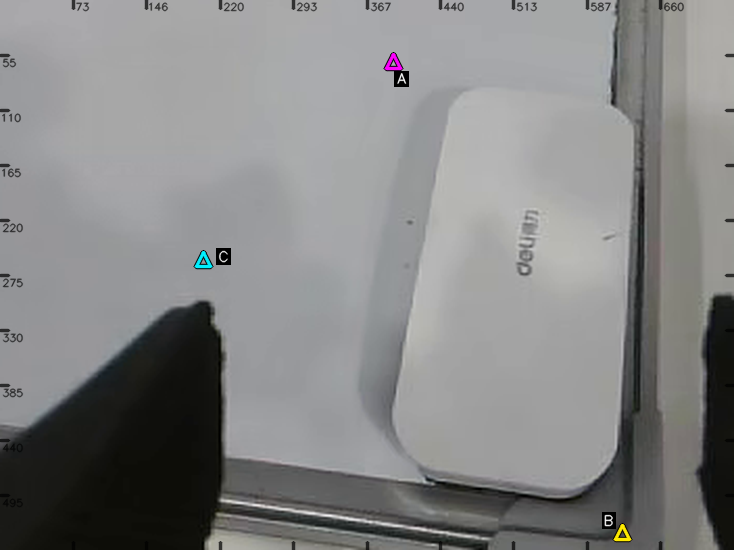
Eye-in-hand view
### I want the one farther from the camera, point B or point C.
point C

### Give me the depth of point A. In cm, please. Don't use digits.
thirty-eight centimetres

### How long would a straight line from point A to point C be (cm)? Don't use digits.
ten centimetres

